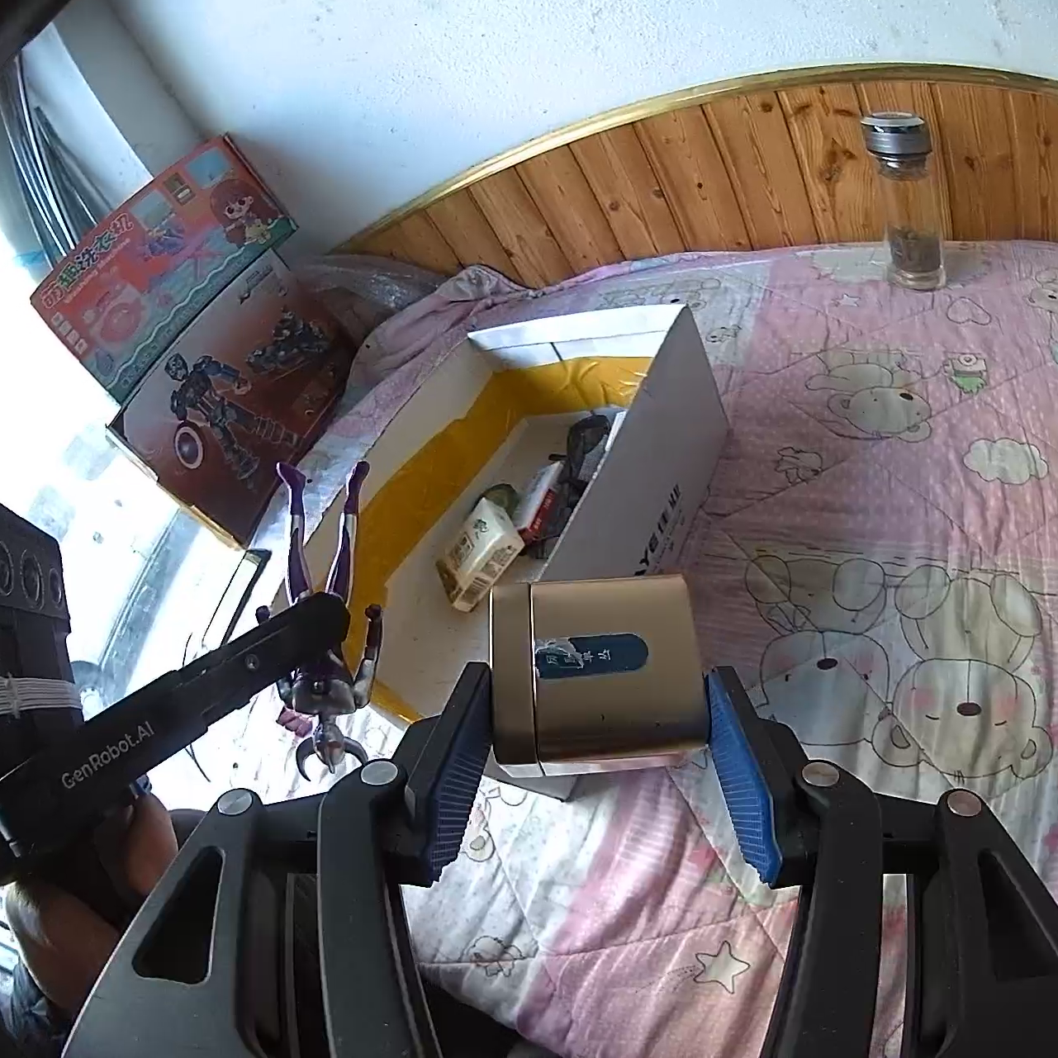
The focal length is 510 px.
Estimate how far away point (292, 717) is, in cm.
39.0
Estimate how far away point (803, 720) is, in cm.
24.9
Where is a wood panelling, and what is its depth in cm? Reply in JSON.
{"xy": [771, 164], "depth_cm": 45.5}
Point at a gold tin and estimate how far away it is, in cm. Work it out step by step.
Position in the image: (597, 664)
Edges: (592, 580), (603, 770)
Span in pixels = sqrt((603 - 592)^2 + (770 - 580)^2) = 190 px
Real span: about 4.9 cm
Distance from the camera = focal length * real span / span in pixels = 510 * 4.9 / 190 = 13.2 cm
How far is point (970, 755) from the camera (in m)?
0.194
